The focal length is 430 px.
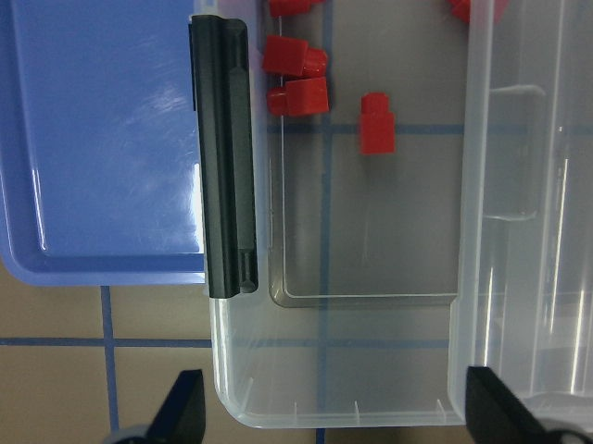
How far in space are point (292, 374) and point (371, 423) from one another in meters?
0.190

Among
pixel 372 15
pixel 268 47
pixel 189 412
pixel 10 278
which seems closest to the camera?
pixel 189 412

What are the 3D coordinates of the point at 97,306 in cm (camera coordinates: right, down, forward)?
(-22.1, 9.1, 47.2)

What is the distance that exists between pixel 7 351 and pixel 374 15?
1.754 feet

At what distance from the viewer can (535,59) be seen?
0.424m

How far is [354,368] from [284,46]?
0.346 meters

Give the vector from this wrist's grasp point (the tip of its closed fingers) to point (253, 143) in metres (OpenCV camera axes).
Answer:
(-0.042, -0.110, 0.120)

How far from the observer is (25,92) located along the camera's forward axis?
1.406 feet

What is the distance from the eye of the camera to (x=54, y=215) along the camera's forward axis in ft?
1.478

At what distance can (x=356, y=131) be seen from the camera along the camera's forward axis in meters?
0.437

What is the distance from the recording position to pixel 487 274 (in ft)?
1.530

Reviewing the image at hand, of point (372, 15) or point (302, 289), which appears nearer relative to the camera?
point (372, 15)

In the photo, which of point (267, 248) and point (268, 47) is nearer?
point (268, 47)

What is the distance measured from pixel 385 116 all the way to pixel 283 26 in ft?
0.442

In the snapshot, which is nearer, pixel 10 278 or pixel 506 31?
pixel 506 31

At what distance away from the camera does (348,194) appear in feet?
1.474

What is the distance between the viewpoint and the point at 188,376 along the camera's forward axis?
13.9 centimetres

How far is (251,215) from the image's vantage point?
28.2 centimetres

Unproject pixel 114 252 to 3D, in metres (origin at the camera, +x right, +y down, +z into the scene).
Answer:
(-0.197, 0.030, 0.459)

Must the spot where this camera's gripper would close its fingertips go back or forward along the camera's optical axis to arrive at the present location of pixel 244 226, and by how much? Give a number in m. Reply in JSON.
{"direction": "forward", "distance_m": 0.122}

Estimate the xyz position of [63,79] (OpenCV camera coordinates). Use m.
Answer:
(-0.234, -0.144, 0.427)

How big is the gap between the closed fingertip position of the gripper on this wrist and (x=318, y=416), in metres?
0.169

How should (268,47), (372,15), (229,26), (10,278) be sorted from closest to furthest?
(229,26), (268,47), (372,15), (10,278)

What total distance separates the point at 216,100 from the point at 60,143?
261 millimetres

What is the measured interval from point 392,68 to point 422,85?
35 millimetres

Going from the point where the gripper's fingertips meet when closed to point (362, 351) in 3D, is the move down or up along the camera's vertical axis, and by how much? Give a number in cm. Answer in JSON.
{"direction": "down", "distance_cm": 8.5}

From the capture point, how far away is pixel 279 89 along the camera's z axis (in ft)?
1.308
